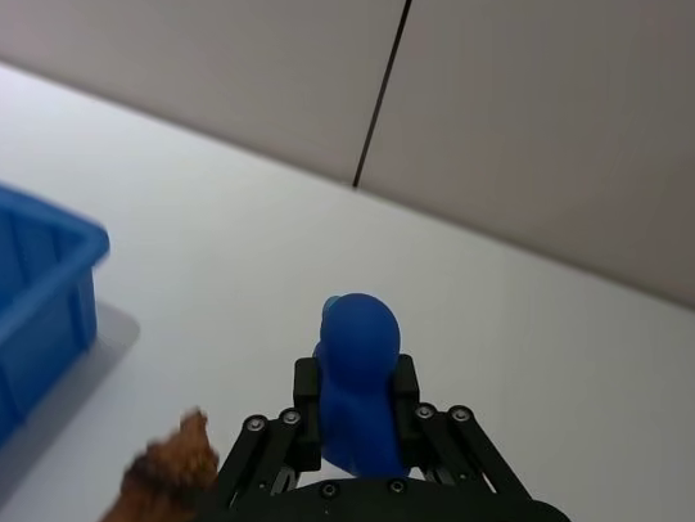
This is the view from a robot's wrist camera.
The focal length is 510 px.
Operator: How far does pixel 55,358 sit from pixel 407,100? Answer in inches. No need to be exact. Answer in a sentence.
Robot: Measured point to point, pixel 407,100 and pixel 55,358 are 12 inches apart.
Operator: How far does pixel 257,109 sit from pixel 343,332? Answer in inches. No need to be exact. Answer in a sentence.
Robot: Measured point to point, pixel 343,332 and pixel 257,109 are 14 inches apart.
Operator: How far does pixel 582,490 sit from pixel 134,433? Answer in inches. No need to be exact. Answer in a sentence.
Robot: Measured point to point, pixel 134,433 and pixel 582,490 are 10 inches apart.
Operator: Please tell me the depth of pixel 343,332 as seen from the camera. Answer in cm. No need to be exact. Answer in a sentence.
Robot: In this image, the depth of pixel 343,332 is roughly 16 centimetres.
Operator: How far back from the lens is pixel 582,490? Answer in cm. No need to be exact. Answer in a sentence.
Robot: Relative to the camera, pixel 582,490 sits at a depth of 29 centimetres.
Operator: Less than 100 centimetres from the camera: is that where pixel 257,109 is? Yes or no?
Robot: Yes.
